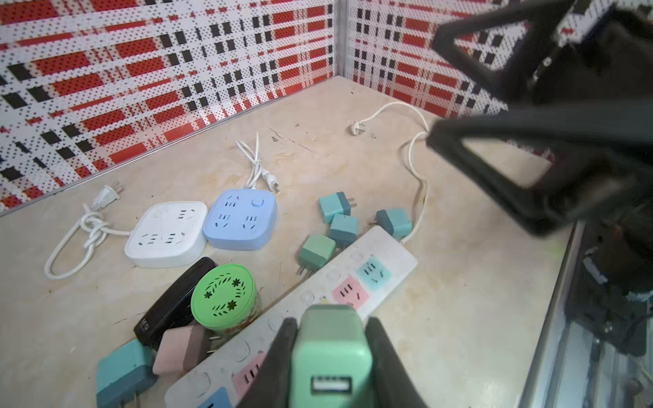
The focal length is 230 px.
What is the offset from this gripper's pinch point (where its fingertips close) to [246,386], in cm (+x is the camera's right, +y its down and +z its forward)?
(-8.2, 11.7, 12.8)

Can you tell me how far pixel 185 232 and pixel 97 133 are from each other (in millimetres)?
353

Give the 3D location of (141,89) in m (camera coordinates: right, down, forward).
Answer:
(-0.409, -0.225, 0.493)

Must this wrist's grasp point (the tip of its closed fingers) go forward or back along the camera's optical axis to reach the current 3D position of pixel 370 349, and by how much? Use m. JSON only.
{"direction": "back", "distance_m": 0.017}

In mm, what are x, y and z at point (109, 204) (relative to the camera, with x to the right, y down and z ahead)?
(-398, 5, 410)

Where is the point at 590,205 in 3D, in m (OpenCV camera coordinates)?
(0.109, 0.002, 0.097)

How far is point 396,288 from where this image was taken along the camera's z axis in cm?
30.0

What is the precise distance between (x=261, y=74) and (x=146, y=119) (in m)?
0.310

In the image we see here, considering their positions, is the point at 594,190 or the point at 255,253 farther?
the point at 255,253

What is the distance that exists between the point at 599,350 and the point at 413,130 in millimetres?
458

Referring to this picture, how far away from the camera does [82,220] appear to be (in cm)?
34.6

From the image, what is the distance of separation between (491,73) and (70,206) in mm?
639

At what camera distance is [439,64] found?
0.619 meters

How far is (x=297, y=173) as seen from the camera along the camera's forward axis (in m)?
0.466

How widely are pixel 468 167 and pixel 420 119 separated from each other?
21.45 inches

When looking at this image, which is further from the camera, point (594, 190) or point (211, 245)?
point (211, 245)

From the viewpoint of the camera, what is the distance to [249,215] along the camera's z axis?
0.357 m

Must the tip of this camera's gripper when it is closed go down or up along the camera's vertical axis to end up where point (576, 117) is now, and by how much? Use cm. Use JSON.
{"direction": "up", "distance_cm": 8.1}

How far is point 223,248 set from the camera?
0.351m

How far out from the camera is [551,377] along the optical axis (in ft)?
0.826

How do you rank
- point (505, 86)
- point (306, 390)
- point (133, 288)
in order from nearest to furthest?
1. point (306, 390)
2. point (505, 86)
3. point (133, 288)

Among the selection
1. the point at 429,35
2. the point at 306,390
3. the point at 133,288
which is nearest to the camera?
the point at 306,390

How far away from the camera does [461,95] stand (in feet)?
2.035

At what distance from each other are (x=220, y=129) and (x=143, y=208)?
0.253 metres

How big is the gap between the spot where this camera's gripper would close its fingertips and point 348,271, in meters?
0.209

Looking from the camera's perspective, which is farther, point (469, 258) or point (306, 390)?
point (469, 258)

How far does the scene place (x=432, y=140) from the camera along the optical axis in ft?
0.372
